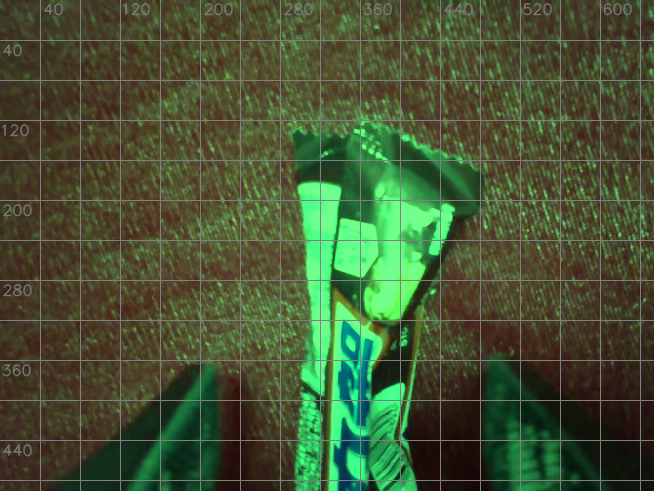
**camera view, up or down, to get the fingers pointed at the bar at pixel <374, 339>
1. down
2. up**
2

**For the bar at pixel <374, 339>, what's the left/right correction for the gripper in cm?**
0.6cm right.

